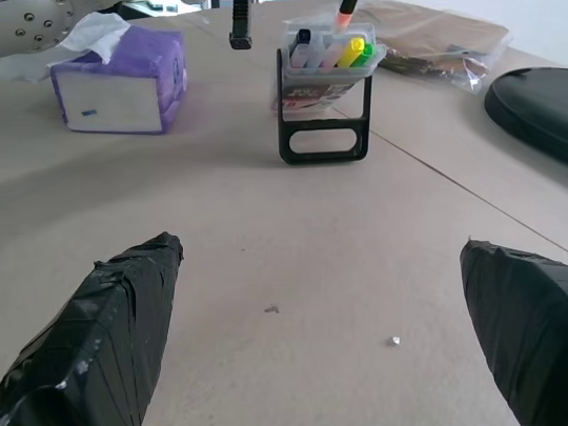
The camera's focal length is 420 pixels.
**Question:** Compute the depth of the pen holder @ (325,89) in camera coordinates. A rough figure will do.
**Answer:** 0.33 metres.

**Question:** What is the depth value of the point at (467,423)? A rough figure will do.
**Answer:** 0.19 metres.

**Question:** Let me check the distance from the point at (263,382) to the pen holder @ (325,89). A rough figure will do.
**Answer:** 0.23 metres.

